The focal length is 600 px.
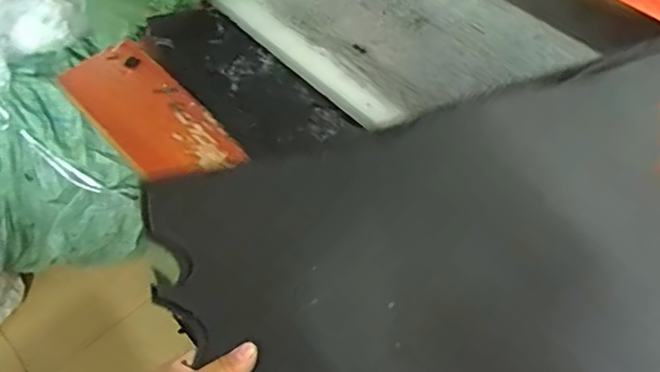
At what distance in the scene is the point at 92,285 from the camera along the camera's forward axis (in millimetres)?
1659

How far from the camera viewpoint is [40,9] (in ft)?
4.27

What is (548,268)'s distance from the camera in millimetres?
653

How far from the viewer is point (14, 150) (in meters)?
1.36

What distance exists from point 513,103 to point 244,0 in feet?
1.34

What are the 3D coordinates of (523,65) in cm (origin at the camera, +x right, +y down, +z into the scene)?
(24.8, -15.5, 77.3)

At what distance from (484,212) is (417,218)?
0.243ft

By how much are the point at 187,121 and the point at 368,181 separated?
24.9cm

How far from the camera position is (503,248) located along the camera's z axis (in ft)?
2.19

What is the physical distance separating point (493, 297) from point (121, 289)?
126.5cm

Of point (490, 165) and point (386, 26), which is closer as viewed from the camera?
point (490, 165)

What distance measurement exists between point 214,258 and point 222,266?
11 millimetres

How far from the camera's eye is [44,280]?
5.327ft

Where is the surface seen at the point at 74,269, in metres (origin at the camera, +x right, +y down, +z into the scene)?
(-0.696, 0.228, 1.645)

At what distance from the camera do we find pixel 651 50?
0.65 metres

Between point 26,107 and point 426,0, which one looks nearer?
point 426,0

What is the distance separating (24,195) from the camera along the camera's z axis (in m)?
1.42

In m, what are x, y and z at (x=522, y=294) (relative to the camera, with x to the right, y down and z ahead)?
(0.208, 0.117, 0.655)

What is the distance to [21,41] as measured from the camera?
1295 mm

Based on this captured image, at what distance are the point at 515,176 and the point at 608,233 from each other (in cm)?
11.1

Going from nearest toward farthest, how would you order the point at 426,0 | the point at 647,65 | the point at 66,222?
the point at 647,65 → the point at 426,0 → the point at 66,222

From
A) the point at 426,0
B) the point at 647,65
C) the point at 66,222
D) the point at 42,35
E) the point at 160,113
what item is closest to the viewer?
the point at 647,65
